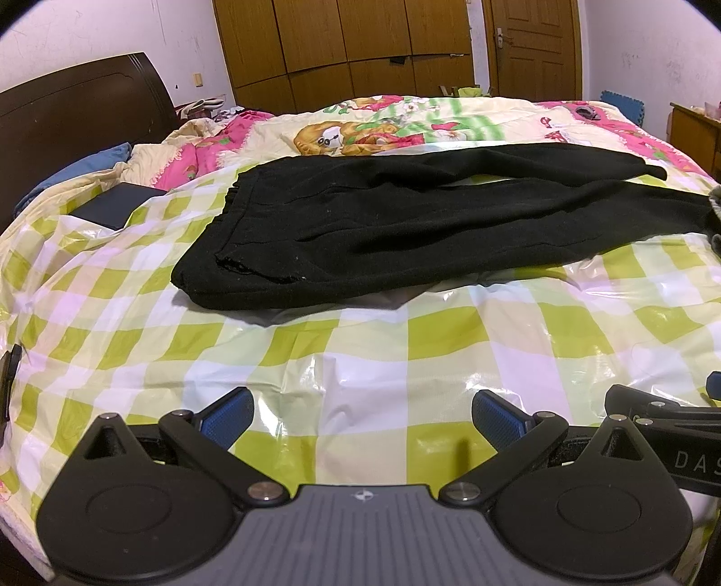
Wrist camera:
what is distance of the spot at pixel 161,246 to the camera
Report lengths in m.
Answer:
It's roughly 0.428 m from the lens.
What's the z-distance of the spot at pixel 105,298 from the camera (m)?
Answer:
Estimated at 0.358 m.
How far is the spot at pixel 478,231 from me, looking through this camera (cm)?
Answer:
About 32.8 cm.
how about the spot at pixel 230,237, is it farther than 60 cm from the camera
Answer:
No.
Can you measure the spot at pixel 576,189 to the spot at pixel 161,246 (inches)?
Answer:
The distance is about 23.7 in.
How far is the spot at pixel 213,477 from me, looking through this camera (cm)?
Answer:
About 6.4 cm.
